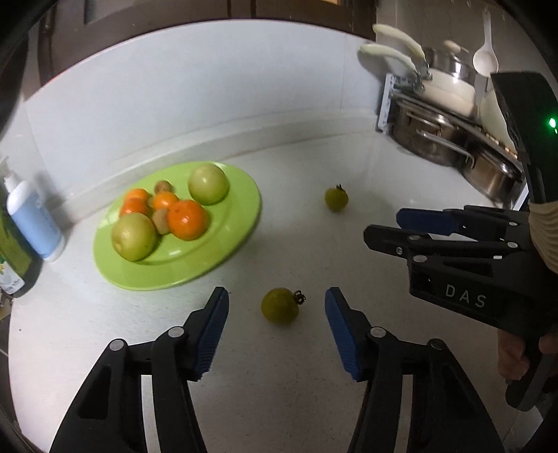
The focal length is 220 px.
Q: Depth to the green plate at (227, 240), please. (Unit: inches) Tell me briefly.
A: Close to 7.8 inches.
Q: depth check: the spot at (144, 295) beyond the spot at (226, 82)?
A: No.
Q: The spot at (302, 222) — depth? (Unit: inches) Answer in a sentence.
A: I'd estimate 9.3 inches.
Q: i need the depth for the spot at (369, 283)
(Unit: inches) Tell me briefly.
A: Close to 7.1 inches.
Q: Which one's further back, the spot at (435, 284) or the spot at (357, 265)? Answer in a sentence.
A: The spot at (357, 265) is the farther one.
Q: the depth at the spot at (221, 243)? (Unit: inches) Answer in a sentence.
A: It's about 7.7 inches away.
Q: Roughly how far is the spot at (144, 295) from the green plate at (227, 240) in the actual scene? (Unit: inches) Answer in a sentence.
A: It comes to 3.9 inches.
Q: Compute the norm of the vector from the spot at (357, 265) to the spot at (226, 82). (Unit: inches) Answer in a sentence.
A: I'd say 12.6 inches.
